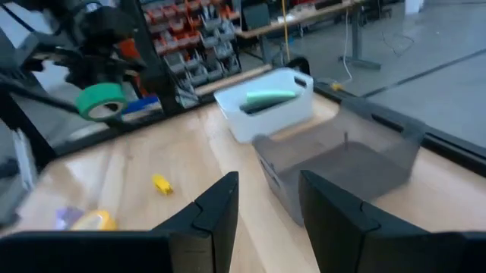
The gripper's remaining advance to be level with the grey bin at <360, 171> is 16 centimetres.
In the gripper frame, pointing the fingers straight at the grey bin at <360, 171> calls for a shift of 12 centimetres right and 8 centimetres down.
